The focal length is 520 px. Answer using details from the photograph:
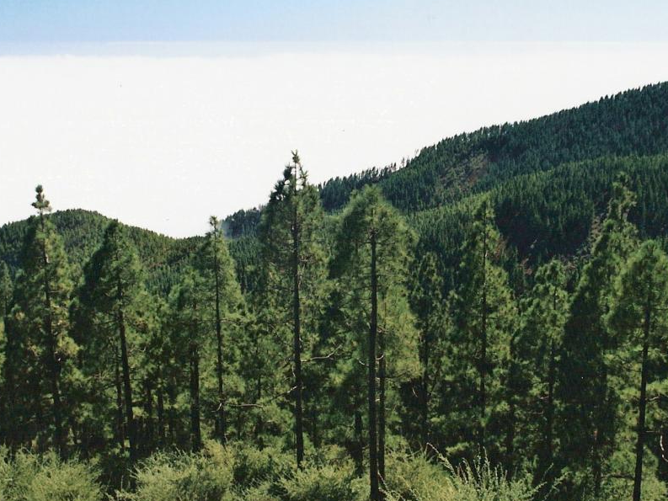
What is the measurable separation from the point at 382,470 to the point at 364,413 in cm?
358

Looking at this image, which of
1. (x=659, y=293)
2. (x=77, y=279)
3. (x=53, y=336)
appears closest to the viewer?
(x=659, y=293)

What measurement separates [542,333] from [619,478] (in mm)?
8492

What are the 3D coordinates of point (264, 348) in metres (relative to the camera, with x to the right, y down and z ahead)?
(-4.37, 6.10, 32.45)

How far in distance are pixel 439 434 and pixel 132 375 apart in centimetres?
1967

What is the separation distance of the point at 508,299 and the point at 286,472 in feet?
46.0

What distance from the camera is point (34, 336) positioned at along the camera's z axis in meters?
29.2

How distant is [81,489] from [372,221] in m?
14.8

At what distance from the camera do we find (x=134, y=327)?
2967 cm

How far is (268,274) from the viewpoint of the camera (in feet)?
77.4

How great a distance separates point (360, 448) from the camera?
27564 millimetres

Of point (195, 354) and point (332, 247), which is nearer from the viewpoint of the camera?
point (332, 247)

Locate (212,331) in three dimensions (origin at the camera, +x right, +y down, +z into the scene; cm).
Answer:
(-647, 432, 2770)

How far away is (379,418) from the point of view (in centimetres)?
2400

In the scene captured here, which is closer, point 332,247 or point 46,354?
point 332,247

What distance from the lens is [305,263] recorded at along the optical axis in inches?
893

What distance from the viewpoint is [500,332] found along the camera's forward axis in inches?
1097

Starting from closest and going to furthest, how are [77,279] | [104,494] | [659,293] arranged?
[659,293] → [104,494] → [77,279]

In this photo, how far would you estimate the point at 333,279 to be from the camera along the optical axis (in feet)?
80.7

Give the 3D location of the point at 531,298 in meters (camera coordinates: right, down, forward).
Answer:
(12.22, 2.99, 32.66)

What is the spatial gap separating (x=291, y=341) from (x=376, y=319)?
8.20m

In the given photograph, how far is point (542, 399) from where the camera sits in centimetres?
2999

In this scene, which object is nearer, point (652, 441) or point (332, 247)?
point (332, 247)
